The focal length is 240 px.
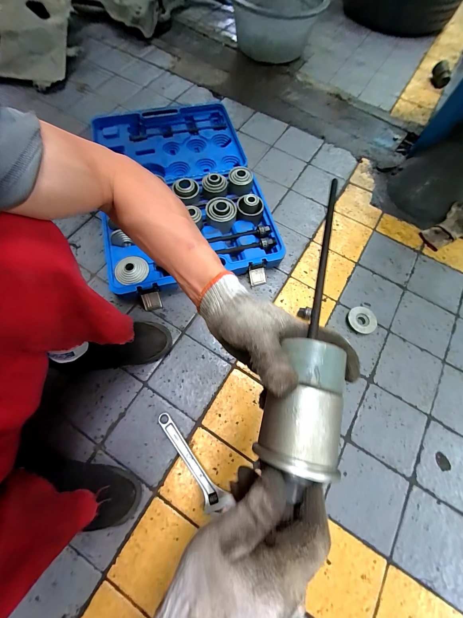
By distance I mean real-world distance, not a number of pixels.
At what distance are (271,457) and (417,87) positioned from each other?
1580mm

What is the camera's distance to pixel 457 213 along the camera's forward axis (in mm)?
759

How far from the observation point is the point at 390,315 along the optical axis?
672 mm

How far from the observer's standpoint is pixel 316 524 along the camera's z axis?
0.580 feet

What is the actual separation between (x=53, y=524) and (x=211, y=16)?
1.902 metres

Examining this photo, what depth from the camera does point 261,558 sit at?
0.168 metres

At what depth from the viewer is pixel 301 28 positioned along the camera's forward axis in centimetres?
98.7

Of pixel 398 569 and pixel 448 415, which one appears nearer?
pixel 398 569

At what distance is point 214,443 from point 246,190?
70.2 centimetres

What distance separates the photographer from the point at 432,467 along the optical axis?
534 millimetres

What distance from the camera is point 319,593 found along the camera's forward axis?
448 millimetres

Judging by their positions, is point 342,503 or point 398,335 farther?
point 398,335

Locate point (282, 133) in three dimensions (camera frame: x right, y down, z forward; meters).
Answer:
(0.199, -0.680, 0.936)

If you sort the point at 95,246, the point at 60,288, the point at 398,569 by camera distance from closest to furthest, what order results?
the point at 60,288, the point at 398,569, the point at 95,246

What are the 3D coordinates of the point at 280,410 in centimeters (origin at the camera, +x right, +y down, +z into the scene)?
(4.1, 8.5, 20.2)

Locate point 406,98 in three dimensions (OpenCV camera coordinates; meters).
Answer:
(0.737, -0.889, 1.018)

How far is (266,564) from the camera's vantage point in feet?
0.537

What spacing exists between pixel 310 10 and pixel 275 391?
1.446 metres

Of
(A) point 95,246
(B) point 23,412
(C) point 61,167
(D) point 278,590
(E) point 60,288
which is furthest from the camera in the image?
(A) point 95,246

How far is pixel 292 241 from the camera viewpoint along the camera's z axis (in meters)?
0.753

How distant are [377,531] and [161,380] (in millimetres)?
551

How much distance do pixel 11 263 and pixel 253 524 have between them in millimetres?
289

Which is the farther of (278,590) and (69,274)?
(69,274)
